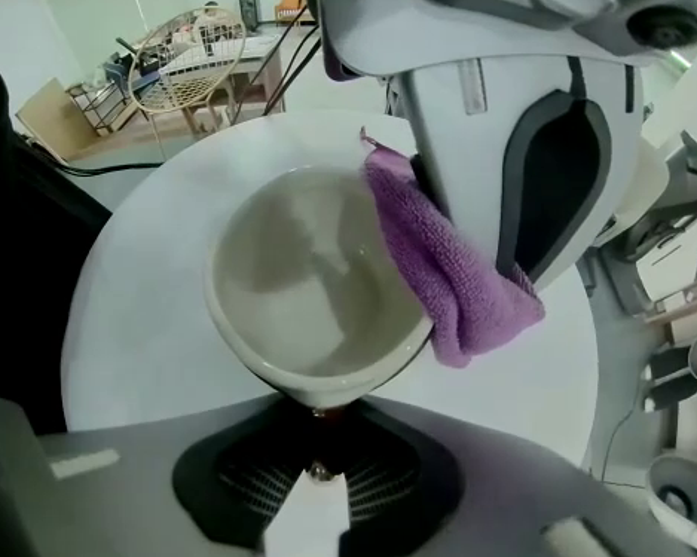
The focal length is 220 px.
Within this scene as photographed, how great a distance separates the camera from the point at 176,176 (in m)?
0.188

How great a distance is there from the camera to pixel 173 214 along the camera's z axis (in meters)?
0.166

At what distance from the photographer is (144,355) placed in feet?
0.365

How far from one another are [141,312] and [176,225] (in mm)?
81

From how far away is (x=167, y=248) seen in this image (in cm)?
15.0

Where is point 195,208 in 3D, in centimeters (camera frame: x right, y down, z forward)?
(-13.6, -6.4, 17.1)

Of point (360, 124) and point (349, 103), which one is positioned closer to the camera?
point (360, 124)

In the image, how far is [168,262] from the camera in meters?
0.145

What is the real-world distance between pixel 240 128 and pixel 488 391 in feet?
1.171

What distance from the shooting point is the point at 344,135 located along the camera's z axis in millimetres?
235

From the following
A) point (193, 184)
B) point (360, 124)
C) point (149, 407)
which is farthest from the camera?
point (360, 124)

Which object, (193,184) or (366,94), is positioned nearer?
(193,184)

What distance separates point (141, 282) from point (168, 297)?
0.032m

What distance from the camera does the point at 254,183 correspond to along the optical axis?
191mm

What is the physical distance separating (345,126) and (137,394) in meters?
0.323

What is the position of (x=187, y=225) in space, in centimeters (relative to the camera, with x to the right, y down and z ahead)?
(-13.6, -4.7, 16.2)

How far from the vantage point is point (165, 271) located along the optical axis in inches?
5.55

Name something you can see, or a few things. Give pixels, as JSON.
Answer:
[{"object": "cream mug", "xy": [312, 284]}, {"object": "purple cloth", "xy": [454, 260]}]
